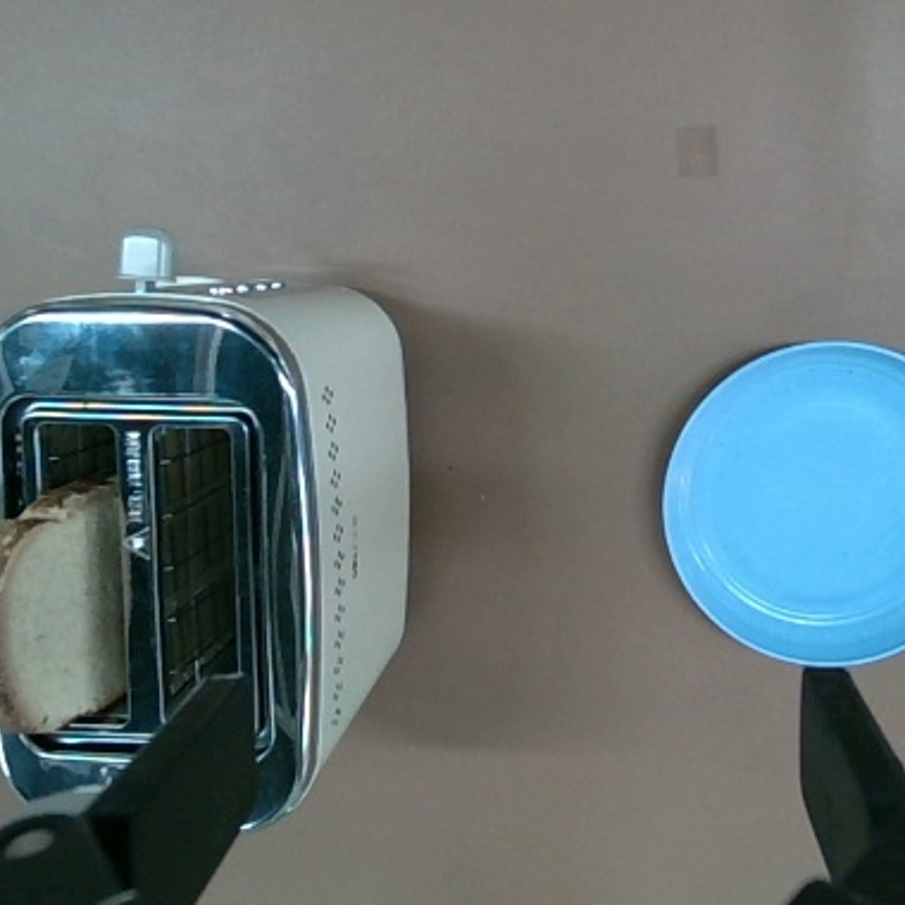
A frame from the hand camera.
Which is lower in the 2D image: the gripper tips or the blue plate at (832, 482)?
the gripper tips
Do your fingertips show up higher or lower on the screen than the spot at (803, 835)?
higher
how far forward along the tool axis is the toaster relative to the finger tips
~23.1 cm
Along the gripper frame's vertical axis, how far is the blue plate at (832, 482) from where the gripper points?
5.7 cm down
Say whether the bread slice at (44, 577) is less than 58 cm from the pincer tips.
yes
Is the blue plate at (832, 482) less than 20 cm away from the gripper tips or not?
no
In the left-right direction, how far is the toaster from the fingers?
14.2 cm to the left
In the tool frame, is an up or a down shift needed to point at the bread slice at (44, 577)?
down
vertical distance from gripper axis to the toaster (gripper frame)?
1.5 cm up
